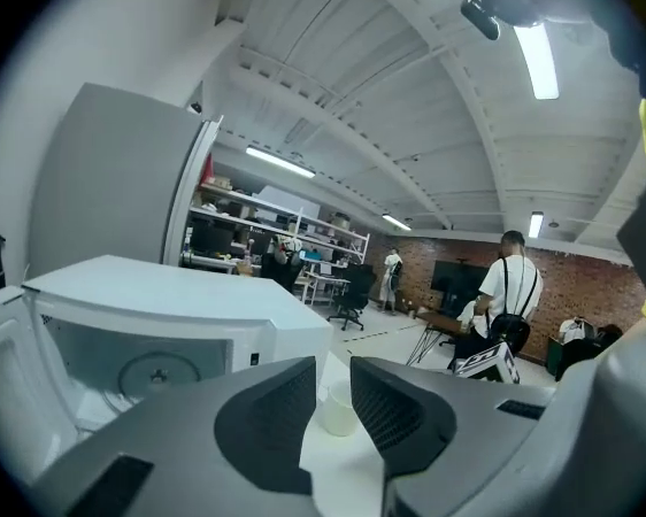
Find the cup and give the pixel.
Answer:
[338,411]

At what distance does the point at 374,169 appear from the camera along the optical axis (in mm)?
3014

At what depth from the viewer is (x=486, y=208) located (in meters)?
2.717

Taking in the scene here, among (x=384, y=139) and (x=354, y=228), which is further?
(x=354, y=228)

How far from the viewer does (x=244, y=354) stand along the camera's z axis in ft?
0.717

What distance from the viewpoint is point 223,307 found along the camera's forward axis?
0.745ft

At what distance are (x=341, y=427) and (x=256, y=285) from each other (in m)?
0.366

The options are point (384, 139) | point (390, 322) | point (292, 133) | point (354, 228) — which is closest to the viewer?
point (384, 139)

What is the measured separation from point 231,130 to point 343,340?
406.9 centimetres

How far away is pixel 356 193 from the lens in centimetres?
431.8

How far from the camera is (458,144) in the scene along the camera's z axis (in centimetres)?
165.5

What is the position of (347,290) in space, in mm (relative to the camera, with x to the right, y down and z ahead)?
(496, 639, 3449)

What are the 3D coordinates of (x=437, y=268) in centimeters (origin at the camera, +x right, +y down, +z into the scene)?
(292.0, 22.4, 392.7)

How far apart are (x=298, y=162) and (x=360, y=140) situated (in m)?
1.686

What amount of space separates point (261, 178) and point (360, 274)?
2.925 meters

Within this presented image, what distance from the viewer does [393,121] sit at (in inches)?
68.87

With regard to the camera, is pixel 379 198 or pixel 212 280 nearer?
pixel 212 280

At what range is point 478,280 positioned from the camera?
10.241ft
